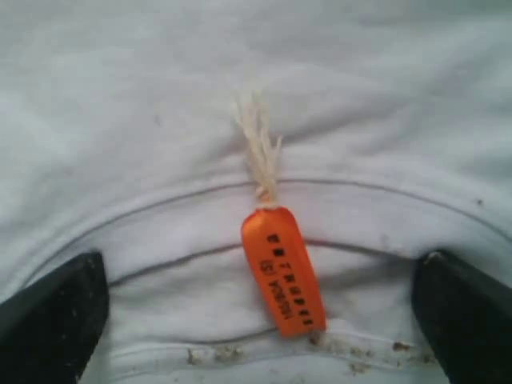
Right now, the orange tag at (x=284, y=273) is 2 cm from the gripper tips.
